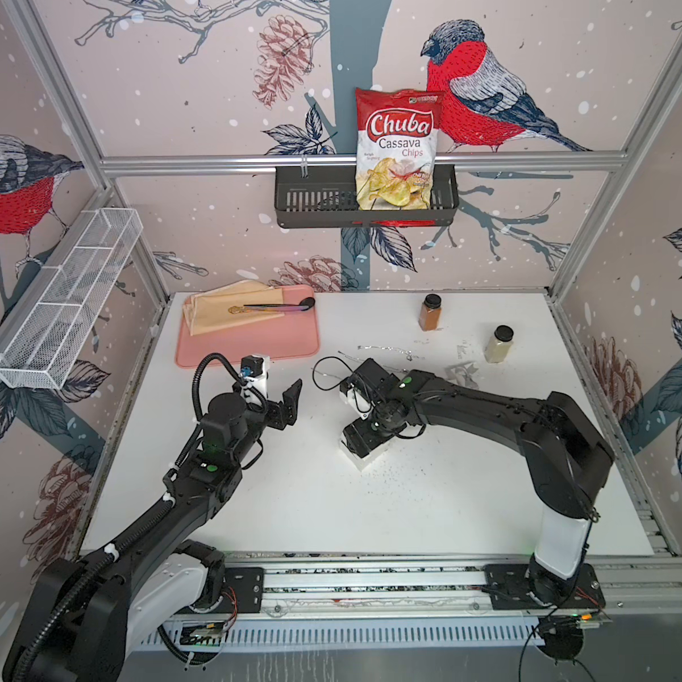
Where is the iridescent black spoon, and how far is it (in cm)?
(308, 303), 118.9 cm
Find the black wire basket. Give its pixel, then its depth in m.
(307, 196), 0.955 m
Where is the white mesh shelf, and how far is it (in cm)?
(68, 294), 80.1 cm
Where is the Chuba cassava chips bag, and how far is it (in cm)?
(397, 129), 84.5 cm
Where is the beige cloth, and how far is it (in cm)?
(207, 312), 118.5 cm
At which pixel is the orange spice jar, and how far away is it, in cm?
(430, 315), 110.4 cm
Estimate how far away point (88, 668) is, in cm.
39.1
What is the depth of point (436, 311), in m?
1.08
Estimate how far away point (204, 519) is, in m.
0.58
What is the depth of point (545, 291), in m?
1.26
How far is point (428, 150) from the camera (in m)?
0.86
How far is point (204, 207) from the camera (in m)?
1.06
